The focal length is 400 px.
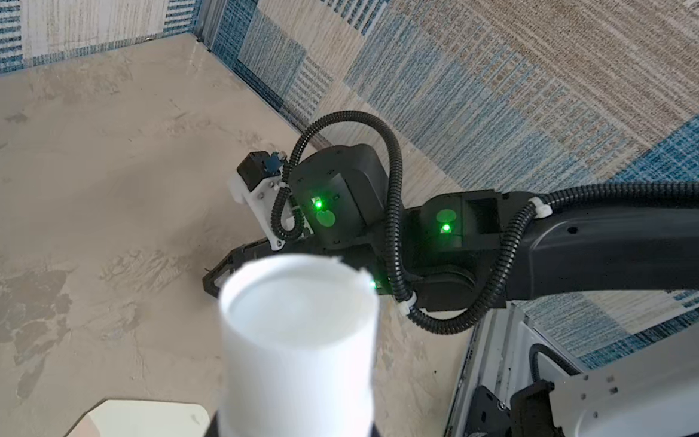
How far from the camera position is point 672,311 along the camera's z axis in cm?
67.6

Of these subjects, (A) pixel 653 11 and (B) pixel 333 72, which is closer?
(A) pixel 653 11

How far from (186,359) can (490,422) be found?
1.339 feet

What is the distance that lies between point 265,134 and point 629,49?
511mm

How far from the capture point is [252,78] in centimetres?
80.2

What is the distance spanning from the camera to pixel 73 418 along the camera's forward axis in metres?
0.322

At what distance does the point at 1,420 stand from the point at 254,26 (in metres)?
0.682

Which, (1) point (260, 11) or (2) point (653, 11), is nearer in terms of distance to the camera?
(2) point (653, 11)

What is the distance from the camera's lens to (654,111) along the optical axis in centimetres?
56.4

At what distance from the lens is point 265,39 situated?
750mm

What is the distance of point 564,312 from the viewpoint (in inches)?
29.54

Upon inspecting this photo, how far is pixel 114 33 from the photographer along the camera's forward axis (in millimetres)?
607

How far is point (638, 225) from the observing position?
0.276 metres

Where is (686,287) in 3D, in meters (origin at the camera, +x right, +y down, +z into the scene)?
(0.206, 0.039, 0.288)

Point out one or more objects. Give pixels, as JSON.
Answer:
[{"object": "white glue stick", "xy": [299, 350]}]

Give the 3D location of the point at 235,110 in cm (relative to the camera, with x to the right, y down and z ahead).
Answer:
(-20.4, -17.5, 67.1)

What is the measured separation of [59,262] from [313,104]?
515mm

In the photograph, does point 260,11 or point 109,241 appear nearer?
point 109,241
